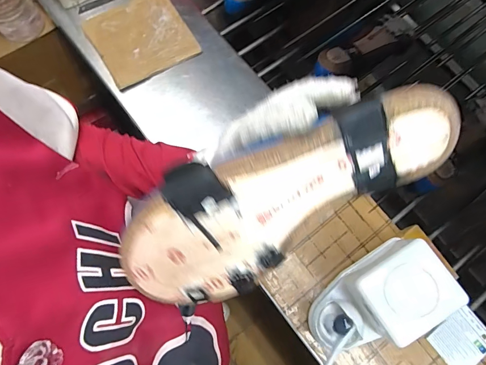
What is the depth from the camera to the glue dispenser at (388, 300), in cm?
47.7
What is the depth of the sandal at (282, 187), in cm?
21.5
